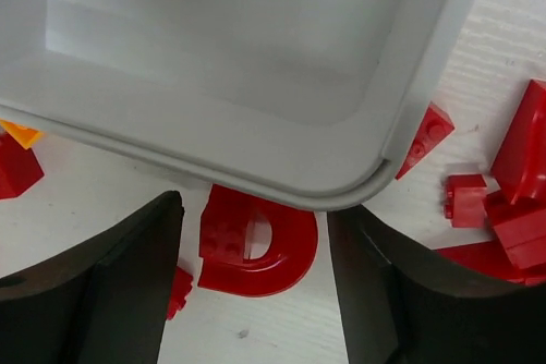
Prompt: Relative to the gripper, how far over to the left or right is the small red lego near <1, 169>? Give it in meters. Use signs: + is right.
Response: -0.089

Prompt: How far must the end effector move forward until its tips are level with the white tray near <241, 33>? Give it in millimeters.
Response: 23

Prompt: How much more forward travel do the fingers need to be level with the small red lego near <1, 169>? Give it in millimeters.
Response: 9

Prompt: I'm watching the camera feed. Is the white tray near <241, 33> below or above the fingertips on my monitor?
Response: above

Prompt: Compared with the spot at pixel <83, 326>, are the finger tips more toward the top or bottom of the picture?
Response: top

